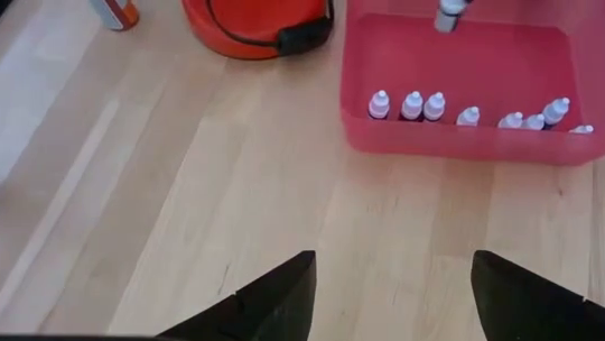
left/right + up/down from the gripper's centerline to the white cap at (x=511, y=122)
Round it. Say it as you would aloud.
Answer: Thirteen centimetres right, then two centimetres up.
I need to know whether the small bottle at (x=379, y=106) is less than 9 centimetres from the hand's fingertips.
Answer: No.
Please report the distance between the lens and the white cap at (x=511, y=122). Round it. Say it as you would aloud.
Answer: Thirty-one centimetres.
